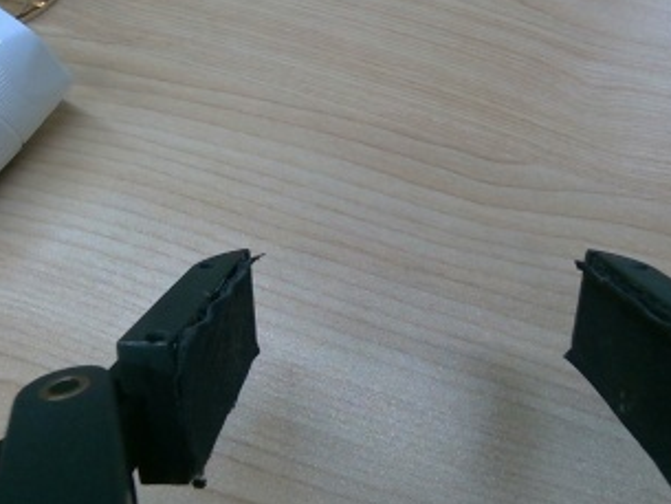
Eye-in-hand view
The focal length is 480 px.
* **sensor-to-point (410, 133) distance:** 16.3 cm
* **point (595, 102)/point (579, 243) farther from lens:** point (595, 102)
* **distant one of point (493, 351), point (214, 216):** point (214, 216)
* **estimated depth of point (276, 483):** 11.1 cm
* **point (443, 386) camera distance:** 12.0 cm
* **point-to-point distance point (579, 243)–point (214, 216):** 11.1 cm
